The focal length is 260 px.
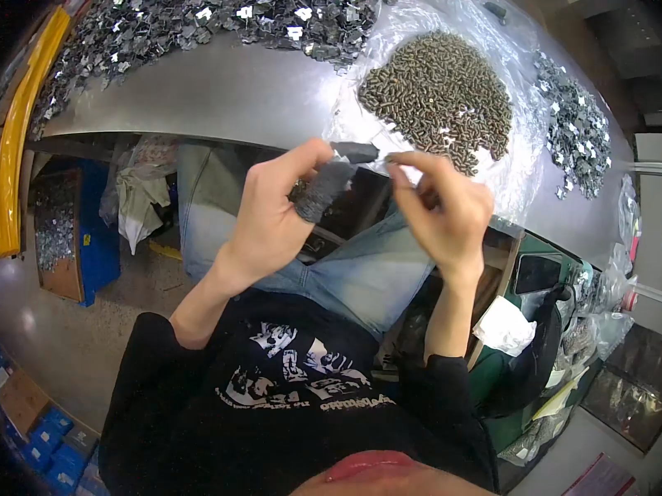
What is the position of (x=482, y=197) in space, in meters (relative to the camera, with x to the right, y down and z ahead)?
(0.123, -0.042, 0.179)

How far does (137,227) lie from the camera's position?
20.39 inches

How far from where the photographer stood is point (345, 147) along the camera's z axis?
0.674ft

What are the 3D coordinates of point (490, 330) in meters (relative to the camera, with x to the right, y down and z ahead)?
(0.280, 0.145, 0.368)

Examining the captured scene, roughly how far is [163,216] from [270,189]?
0.643 meters

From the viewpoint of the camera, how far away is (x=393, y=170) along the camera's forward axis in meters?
0.204

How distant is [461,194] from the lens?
173 mm

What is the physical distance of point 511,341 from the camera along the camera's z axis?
36.1cm

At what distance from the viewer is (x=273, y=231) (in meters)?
0.196

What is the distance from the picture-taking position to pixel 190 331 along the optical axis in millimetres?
276

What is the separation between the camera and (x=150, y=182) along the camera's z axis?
55.0 centimetres

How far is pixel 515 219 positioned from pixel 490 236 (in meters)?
0.184

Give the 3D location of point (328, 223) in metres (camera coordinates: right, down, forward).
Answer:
(-0.009, -0.105, 1.089)

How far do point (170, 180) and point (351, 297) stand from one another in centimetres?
57.7

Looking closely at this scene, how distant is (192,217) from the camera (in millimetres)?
422
